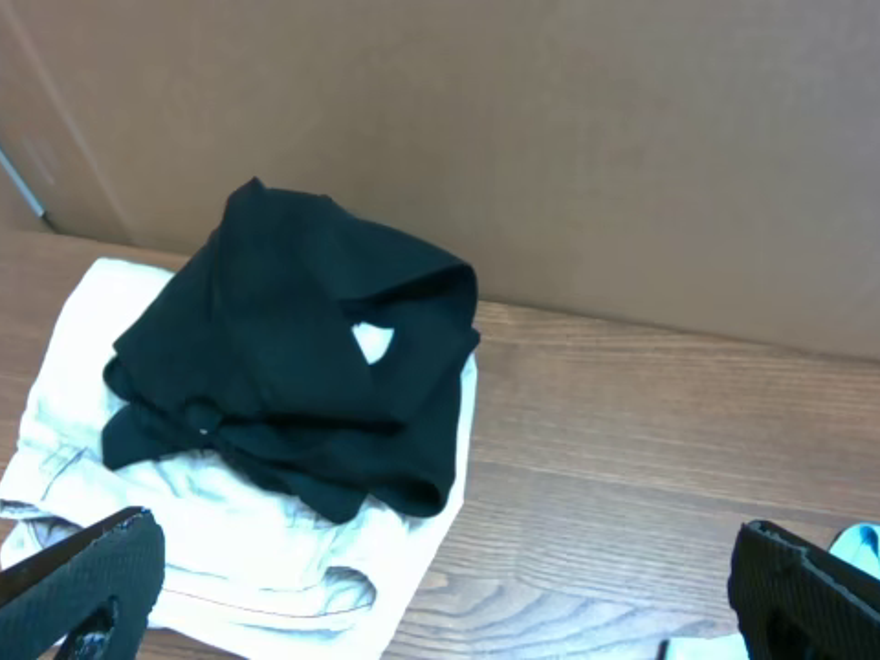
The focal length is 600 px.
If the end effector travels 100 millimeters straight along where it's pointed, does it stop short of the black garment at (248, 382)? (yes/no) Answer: Yes
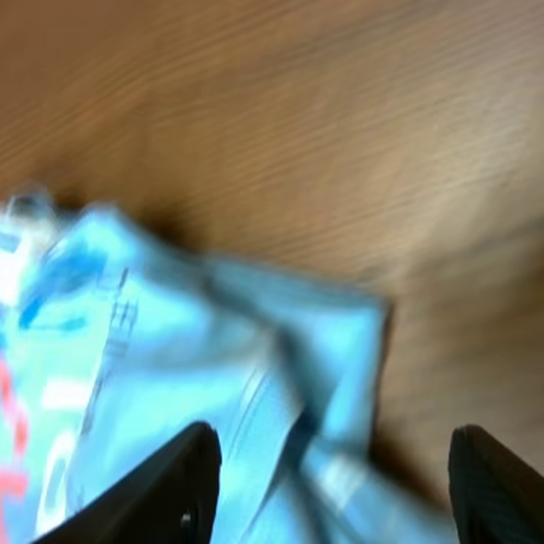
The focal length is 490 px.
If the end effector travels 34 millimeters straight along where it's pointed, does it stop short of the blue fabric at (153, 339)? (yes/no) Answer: Yes
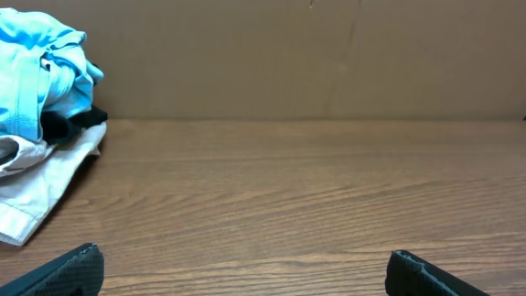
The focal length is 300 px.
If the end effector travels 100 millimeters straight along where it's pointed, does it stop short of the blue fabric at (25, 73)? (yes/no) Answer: Yes
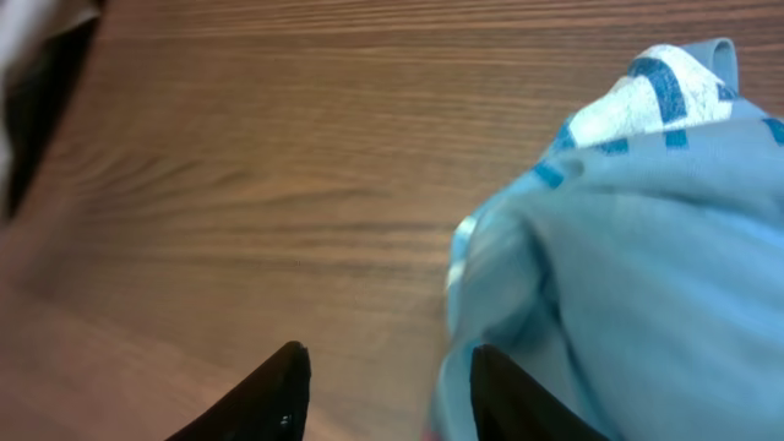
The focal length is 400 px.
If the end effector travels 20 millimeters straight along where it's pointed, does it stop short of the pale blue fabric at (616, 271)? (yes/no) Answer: Yes
